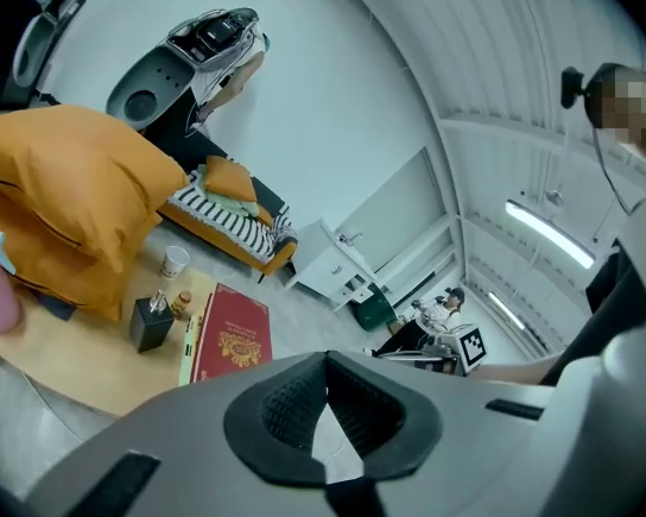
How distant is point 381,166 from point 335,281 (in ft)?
4.937

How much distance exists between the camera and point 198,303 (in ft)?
1.603

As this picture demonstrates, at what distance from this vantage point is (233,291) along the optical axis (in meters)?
0.450

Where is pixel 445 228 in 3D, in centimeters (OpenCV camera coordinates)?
(237.9, -60.3, 306.6)

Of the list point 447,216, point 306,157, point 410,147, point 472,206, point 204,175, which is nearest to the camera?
point 204,175

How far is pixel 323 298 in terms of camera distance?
2565 mm

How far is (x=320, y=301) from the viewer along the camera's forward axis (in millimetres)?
2411

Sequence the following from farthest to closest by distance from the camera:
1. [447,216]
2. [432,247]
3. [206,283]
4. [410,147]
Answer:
[432,247] → [447,216] → [410,147] → [206,283]

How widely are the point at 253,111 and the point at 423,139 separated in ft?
6.536

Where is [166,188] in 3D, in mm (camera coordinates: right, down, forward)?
(-380, -176, 344)

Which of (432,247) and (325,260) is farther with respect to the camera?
(432,247)

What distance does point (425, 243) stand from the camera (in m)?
3.100

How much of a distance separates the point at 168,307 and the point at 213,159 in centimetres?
139.6

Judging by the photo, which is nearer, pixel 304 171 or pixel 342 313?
pixel 304 171

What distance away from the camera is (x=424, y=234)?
10.240 ft

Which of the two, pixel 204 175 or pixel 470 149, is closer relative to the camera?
pixel 204 175

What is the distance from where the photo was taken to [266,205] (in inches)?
67.90

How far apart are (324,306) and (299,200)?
1418 millimetres

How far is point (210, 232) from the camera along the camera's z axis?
114.5cm

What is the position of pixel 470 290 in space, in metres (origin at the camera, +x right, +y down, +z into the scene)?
(4.006, 0.823, 3.980)

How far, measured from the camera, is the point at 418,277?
378.5 cm

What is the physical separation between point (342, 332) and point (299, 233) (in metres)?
1.396

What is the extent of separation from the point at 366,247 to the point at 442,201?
1.659m
